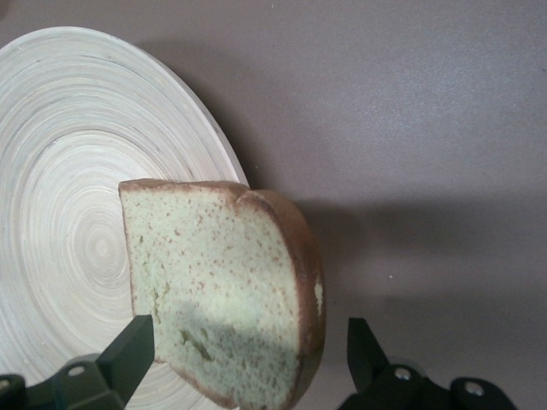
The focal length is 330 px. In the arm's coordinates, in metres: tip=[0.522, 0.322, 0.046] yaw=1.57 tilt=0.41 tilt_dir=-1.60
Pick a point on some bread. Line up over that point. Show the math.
Bread: at (226, 273)
Where the gripper would land: (253, 326)
Error right in the picture ≈ -0.006 m
Error up in the picture ≈ 0.031 m
Picture right, in the arm's axes = (cos(yaw), sin(yaw)) = (cos(1.57), sin(1.57)) = (0.001, 1.000)
Picture up, in the arm's axes = (-sin(yaw), cos(yaw)) = (-1.000, 0.001)
Move = error right * picture right + error up * picture up = -0.006 * (0.001, 1.000) + 0.031 * (-1.000, 0.001) = (-0.031, -0.006) m
New position = tip + move = (0.522, 0.322) + (-0.031, -0.006) = (0.491, 0.316) m
Length of the move = sqrt((-0.031)^2 + (-0.006)^2) = 0.032 m
Lined up before the move (within 0.02 m)? 0.032 >= 0.02, so no
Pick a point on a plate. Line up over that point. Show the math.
Plate: at (97, 115)
Where the gripper would land: (253, 326)
Error right in the picture ≈ -0.124 m
Error up in the picture ≈ 0.115 m
Picture right, in the arm's axes = (cos(yaw), sin(yaw)) = (cos(1.57), sin(1.57)) = (0.001, 1.000)
Picture up, in the arm's axes = (-sin(yaw), cos(yaw)) = (-1.000, 0.001)
Move = error right * picture right + error up * picture up = -0.124 * (0.001, 1.000) + 0.115 * (-1.000, 0.001) = (-0.115, -0.124) m
New position = tip + move = (0.522, 0.322) + (-0.115, -0.124) = (0.407, 0.198) m
Length of the move = sqrt((-0.115)^2 + (-0.124)^2) = 0.169 m
Lined up before the move (within 0.02 m)? 0.169 >= 0.02, so no
